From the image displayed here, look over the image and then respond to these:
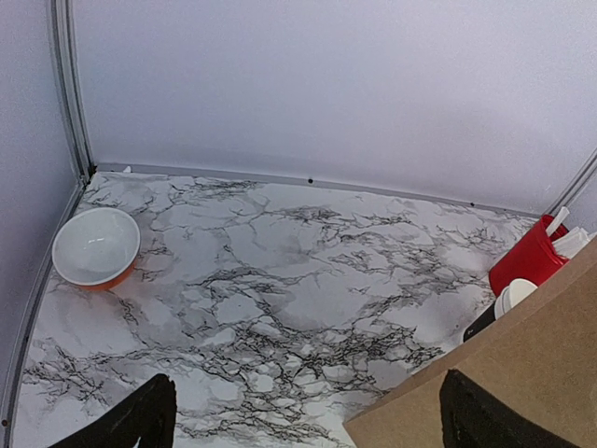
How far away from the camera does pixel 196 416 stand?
0.912 ft

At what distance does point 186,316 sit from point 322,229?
9.82 inches

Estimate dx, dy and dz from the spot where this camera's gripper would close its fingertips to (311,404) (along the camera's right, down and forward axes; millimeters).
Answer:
(7, 142, 223)

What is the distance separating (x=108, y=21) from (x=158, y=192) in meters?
0.287

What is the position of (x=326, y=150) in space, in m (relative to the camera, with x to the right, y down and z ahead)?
(0.041, -0.143, 0.557)

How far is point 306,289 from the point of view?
0.419 metres

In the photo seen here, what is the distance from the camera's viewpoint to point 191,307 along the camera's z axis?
361 mm

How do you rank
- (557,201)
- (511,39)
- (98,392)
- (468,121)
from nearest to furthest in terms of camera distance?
(98,392) < (511,39) < (468,121) < (557,201)

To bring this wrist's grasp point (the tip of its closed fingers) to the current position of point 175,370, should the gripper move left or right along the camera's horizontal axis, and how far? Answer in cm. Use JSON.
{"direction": "left", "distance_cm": 14.3}

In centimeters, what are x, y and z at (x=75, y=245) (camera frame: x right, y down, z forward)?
(-29.5, 1.9, 33.3)

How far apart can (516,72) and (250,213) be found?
0.548 m

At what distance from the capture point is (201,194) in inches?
19.25

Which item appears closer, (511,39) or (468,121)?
(511,39)

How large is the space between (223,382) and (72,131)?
0.467 m

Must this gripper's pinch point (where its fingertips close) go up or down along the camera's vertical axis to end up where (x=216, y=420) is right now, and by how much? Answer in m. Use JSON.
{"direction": "down", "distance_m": 0.146}

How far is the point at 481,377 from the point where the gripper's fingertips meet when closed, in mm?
133

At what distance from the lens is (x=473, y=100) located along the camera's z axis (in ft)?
1.610

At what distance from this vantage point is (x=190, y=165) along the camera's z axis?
21.50 inches

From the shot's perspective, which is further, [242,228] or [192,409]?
[242,228]

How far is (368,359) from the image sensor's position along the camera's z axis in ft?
1.209

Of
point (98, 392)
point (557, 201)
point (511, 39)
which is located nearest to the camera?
point (98, 392)

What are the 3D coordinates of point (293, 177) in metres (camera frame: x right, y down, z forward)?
(-0.020, -0.098, 0.588)

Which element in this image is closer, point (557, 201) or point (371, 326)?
point (371, 326)

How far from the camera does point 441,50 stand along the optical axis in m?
0.420

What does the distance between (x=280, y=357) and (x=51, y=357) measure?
28.0cm

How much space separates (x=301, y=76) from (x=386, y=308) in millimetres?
368

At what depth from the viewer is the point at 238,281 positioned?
0.403 meters
